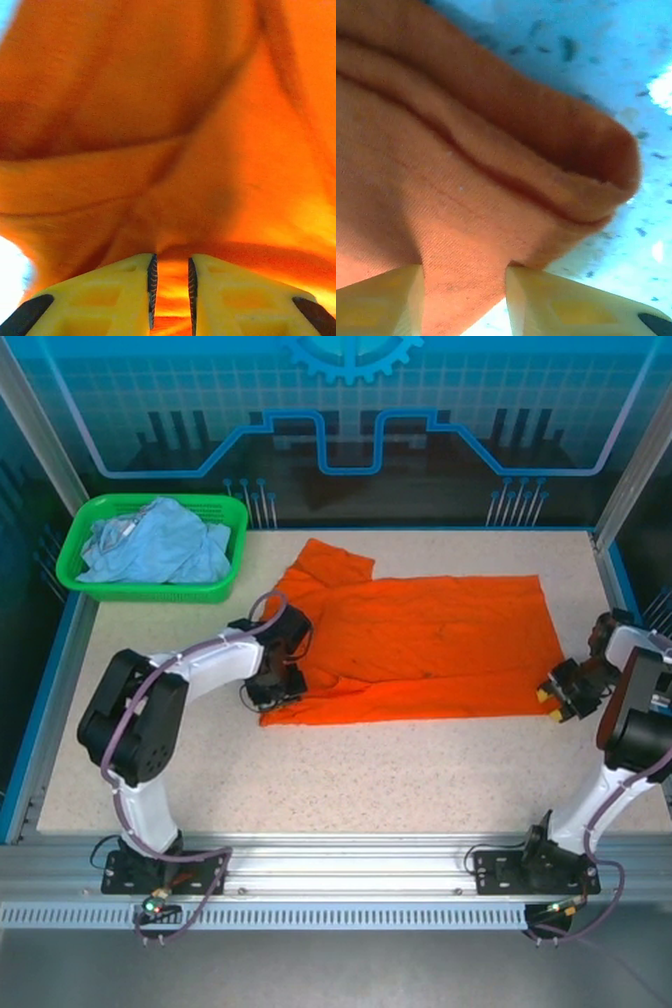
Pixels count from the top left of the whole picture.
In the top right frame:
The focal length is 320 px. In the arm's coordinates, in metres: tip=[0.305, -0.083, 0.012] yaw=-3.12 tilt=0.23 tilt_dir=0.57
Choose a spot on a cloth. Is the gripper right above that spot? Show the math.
Cloth: at (362, 149)
Going straight down, the gripper lands at: (465, 280)
Gap right in the image ≈ -0.023 m
Gap up in the image ≈ 0.044 m
Image right, in the arm's axes = (cos(yaw), sin(yaw)) = (cos(-3.12), sin(-3.12)) = (-1.000, -0.022)
Image up, in the arm's axes = (-sin(yaw), cos(yaw)) = (0.022, -1.000)
Move = gap right × image right + gap up × image up = -0.023 × (-1.000, -0.022) + 0.044 × (0.022, -1.000) = (0.024, -0.043) m
Target = tip + move = (0.305, -0.083) + (0.024, -0.043) = (0.329, -0.126) m
Length of the move = √(0.024² + (-0.043)²) = 0.049 m
Lined up (within 0.02 m)? 0.049 ≥ 0.02, so no
